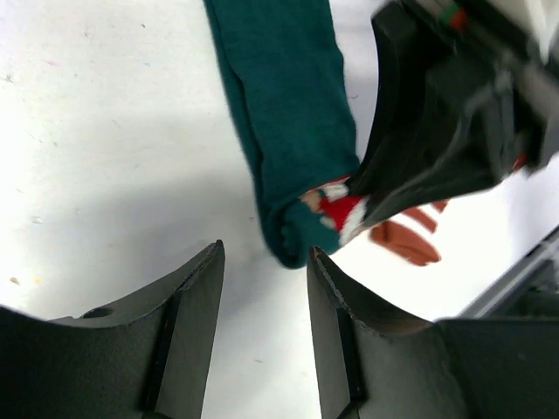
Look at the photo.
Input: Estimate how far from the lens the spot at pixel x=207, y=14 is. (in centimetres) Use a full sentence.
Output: Seen from the camera, the spot at pixel x=207, y=14 lies at a depth of 17.2 cm.
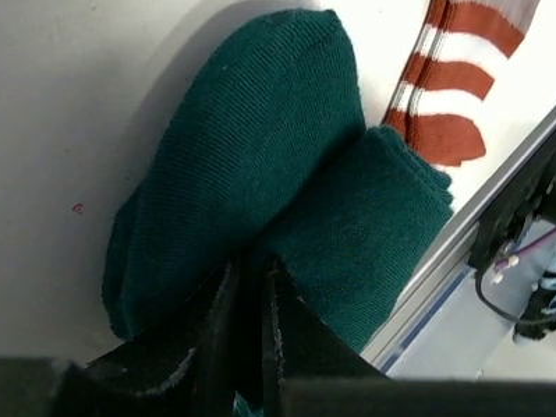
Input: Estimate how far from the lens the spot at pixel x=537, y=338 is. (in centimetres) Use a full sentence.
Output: Seen from the camera, the spot at pixel x=537, y=338 lies at a depth of 93.0 cm.
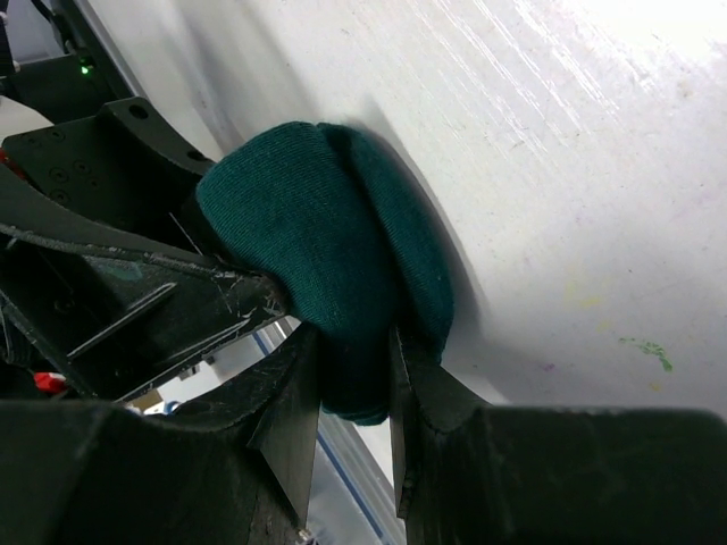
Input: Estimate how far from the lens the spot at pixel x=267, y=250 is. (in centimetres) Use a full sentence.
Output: Seen from the camera, the spot at pixel x=267, y=250 lies at a depth of 12.8 cm.
